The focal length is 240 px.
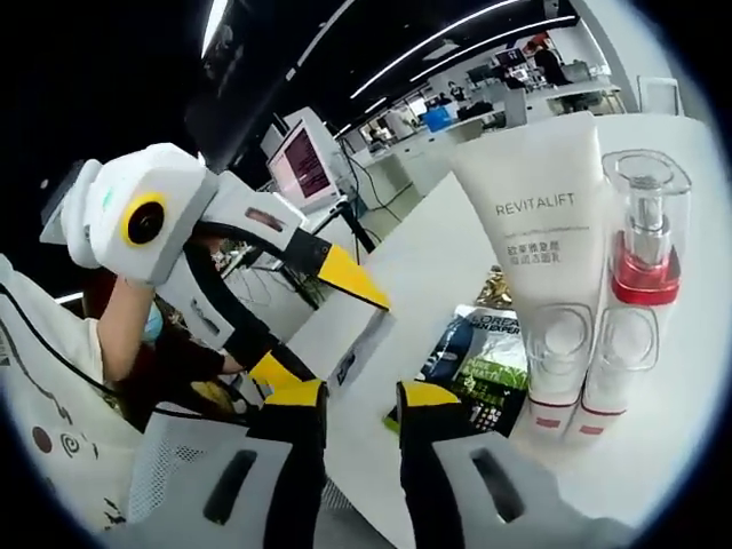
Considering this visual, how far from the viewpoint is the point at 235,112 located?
1.569 feet

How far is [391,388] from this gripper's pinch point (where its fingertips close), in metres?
0.13

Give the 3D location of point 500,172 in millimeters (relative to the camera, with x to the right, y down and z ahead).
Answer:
(48, -36, 70)

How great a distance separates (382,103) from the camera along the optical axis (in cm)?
436.5

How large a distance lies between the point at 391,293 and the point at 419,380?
177mm

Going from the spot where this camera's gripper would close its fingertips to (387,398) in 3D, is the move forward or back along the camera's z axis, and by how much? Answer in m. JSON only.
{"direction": "forward", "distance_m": 0.101}

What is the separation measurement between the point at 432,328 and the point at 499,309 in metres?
0.08

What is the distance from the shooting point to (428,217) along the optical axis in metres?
0.54

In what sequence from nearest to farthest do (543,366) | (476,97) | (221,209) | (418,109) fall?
1. (543,366)
2. (221,209)
3. (476,97)
4. (418,109)

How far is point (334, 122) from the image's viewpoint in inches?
177.88

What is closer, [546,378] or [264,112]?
[546,378]

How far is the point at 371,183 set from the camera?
11.122 ft

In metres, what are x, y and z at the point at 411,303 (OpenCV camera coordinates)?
(0.068, 0.040, 0.333)

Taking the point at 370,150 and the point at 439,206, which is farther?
the point at 370,150

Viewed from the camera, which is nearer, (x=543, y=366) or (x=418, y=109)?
(x=543, y=366)

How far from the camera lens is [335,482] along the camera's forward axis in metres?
0.17

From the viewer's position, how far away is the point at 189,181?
91mm

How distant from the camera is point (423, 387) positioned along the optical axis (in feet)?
0.31

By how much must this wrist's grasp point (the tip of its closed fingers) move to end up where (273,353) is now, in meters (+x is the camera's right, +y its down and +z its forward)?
(-0.062, -0.010, -0.001)

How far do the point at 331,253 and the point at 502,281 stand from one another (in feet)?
0.73

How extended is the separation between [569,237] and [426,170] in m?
2.88

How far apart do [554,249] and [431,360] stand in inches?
7.54

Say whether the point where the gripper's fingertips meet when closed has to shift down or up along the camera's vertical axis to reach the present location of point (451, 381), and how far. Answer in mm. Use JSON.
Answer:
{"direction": "down", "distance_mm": 44}

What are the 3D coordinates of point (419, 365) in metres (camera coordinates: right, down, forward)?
(0.060, 0.096, 0.241)

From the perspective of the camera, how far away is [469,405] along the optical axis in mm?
168

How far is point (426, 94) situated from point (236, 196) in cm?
584.6

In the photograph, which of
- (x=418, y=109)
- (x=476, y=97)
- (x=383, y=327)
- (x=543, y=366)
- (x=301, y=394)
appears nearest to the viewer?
(x=543, y=366)
